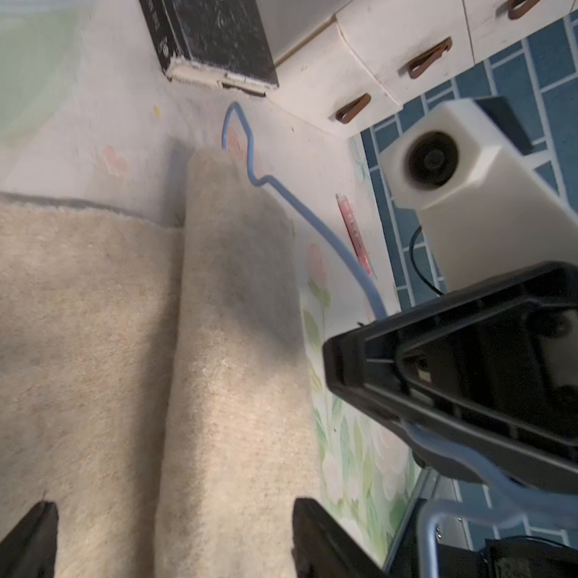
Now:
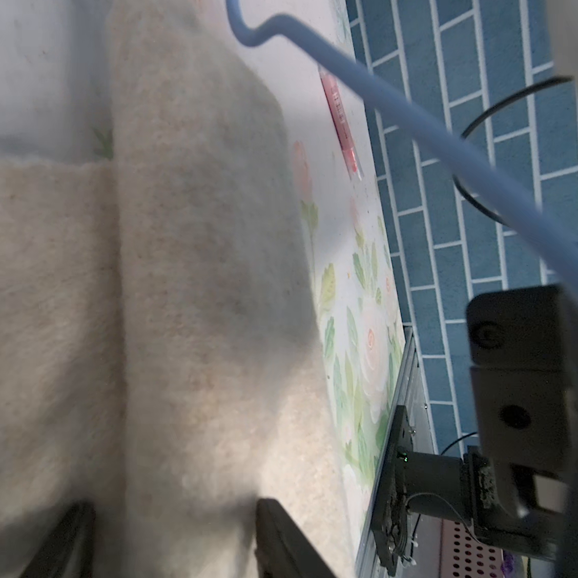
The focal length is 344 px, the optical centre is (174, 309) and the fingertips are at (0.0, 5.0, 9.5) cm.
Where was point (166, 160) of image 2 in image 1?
[211, 226]
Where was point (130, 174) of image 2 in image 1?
[192, 232]
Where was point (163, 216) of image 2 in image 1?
[207, 251]
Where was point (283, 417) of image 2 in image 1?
[271, 383]
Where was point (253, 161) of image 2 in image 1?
[260, 234]
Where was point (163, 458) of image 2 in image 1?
[194, 359]
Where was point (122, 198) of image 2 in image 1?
[186, 243]
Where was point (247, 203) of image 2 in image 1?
[253, 253]
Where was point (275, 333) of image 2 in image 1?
[265, 326]
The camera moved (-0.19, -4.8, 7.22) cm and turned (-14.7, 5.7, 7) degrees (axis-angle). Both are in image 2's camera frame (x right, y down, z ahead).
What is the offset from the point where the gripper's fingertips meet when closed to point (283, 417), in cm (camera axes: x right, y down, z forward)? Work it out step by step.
In image 1: (271, 383)
Lens distortion: small
Corrected for the turn = (271, 383) rotated by (14.7, -5.7, -7) degrees = (236, 283)
Parallax in y = 283 − 417 = -134 px
Pixels from centre = 283 − 309 = -26 px
Depth = (focal length × move down − pixels from centre × move ahead) / parallax = (344 × (-4.8) − (-26) × 7.22) / (-134) = (-1651.2 − (-187.72)) / (-134) = -1463.48 / (-134) = 10.9 cm
Right of the camera ≈ 3.5 cm
Down from the camera ≈ 3.2 cm
From the fingertips = (right, down, depth) − fingertips = (3.5, 3.2, 10.9) − (0.0, 5.0, 9.5) = (3.5, -1.8, 1.4) cm
Between the fingers? no
